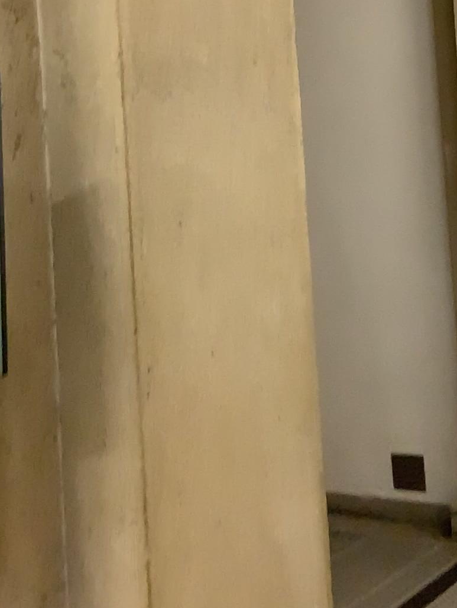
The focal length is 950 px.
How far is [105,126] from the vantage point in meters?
1.50

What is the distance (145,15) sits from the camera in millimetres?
1549

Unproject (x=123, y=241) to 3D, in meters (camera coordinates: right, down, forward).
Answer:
(-0.17, -0.10, 1.51)

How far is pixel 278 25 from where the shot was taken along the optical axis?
6.13ft

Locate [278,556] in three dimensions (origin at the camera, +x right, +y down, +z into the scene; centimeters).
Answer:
(9, 46, 181)

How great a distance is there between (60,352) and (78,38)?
0.51 metres

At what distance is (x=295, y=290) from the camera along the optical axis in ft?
6.18

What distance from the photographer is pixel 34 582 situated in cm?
156

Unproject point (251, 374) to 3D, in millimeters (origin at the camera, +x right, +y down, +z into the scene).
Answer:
(43, 128, 1756)

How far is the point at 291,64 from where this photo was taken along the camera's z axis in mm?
1858

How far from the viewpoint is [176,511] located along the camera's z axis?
5.16 feet

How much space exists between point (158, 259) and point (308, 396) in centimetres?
51

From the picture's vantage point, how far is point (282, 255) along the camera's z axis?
184cm

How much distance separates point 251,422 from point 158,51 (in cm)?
69

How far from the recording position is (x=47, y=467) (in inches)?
62.2
